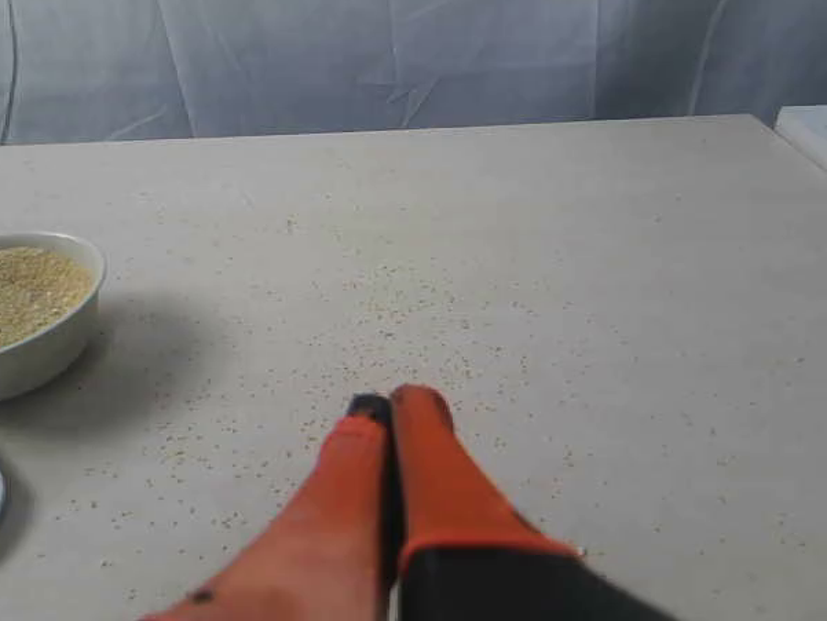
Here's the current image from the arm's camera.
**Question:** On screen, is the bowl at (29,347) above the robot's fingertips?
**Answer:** yes

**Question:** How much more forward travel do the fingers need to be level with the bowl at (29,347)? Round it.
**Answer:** 21 centimeters

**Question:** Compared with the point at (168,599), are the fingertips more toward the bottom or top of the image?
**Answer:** top

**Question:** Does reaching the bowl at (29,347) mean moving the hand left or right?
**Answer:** left

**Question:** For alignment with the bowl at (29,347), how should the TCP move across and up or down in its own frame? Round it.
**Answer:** 18 centimeters to the left, then 9 centimeters down

